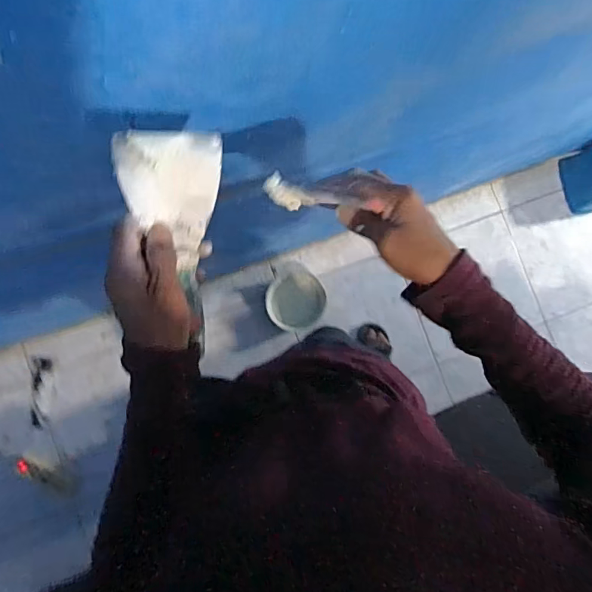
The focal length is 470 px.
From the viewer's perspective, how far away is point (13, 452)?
146.7 cm

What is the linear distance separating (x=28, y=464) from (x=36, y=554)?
30.8 cm

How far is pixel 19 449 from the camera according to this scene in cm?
146.7

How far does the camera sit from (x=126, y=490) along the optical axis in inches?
18.08

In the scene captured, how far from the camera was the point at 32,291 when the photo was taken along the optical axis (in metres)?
1.467

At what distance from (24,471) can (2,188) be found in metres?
0.842

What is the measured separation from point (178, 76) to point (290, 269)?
3.642 feet

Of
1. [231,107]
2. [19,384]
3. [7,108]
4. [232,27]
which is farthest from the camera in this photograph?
[19,384]

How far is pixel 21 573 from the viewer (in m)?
1.467

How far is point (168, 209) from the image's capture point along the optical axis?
0.395 metres

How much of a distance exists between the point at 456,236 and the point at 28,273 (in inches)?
54.76

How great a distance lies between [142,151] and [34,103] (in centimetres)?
110.8

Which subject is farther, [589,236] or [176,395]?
[589,236]

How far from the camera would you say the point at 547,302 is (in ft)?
5.039

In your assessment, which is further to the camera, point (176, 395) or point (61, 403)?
point (61, 403)

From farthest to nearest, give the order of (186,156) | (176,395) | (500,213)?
(500,213), (176,395), (186,156)

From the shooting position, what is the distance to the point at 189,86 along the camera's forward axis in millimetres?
418

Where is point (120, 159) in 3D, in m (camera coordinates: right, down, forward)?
(-0.134, -0.105, 0.357)

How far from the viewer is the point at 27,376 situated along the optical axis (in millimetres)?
1447

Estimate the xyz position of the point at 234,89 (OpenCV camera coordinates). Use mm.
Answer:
(-58, -195, 440)

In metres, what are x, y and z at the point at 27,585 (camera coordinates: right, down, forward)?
(-0.843, 0.911, 1.462)

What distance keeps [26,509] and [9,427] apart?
268 millimetres

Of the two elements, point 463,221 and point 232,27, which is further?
point 463,221
